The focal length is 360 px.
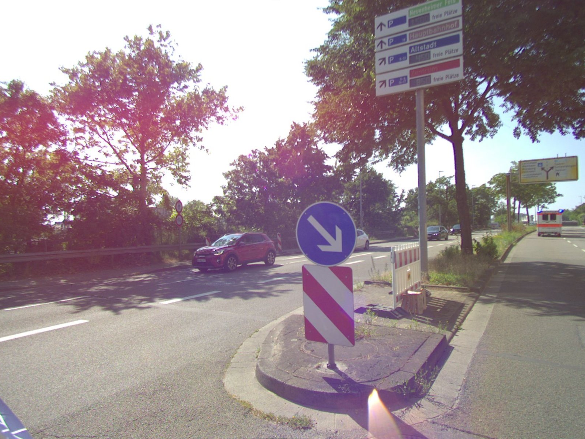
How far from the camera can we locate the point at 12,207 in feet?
53.7

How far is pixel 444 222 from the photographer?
72204 mm

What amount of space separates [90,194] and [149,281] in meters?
7.25

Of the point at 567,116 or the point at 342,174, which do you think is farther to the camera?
the point at 342,174

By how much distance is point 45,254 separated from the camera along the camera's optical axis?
14.0 m

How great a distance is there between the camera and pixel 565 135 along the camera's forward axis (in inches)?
516

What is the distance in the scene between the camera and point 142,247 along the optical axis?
2077 centimetres

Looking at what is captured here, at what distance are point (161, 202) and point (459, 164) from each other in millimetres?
18403

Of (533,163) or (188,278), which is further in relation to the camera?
(533,163)

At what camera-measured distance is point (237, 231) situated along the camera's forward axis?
24237 millimetres

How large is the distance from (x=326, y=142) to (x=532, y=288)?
1123cm

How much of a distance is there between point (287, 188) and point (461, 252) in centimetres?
1645

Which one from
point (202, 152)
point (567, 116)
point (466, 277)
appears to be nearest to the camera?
point (466, 277)

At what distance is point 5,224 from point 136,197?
6438mm

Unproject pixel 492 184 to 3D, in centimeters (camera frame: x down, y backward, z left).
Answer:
(-434, -4805, -2575)

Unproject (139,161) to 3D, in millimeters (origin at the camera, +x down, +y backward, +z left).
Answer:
(-3189, -20247, 8637)

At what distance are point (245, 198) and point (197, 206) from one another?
26.3ft

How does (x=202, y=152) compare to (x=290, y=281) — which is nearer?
(x=290, y=281)

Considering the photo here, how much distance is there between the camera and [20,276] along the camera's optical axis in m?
12.9

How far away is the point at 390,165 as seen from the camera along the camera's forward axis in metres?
18.8

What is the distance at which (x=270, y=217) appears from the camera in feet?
91.3

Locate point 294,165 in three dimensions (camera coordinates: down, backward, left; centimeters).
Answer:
(-436, -3041, -17)

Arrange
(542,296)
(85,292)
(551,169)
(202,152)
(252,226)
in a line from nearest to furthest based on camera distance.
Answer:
(542,296), (85,292), (202,152), (252,226), (551,169)
